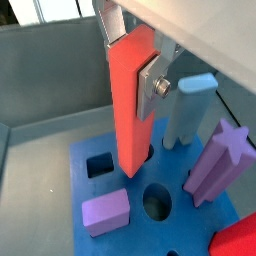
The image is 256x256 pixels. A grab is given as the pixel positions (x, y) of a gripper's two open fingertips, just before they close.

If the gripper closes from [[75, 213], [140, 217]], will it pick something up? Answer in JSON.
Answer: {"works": true}

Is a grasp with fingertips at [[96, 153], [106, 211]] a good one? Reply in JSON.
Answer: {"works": false, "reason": "finger_hits_object"}

